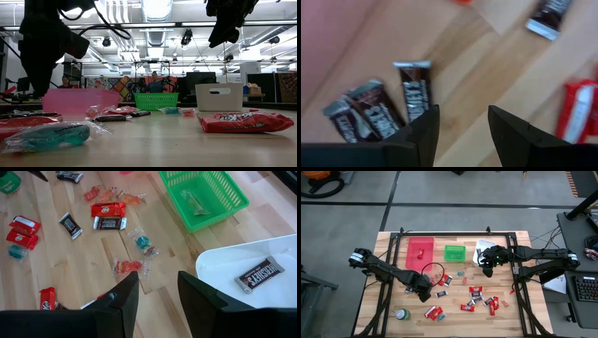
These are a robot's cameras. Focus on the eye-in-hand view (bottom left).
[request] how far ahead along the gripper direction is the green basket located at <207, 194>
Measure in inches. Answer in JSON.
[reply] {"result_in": 10.2}
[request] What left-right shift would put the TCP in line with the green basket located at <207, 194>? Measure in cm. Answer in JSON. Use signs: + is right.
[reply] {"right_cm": 11.8}
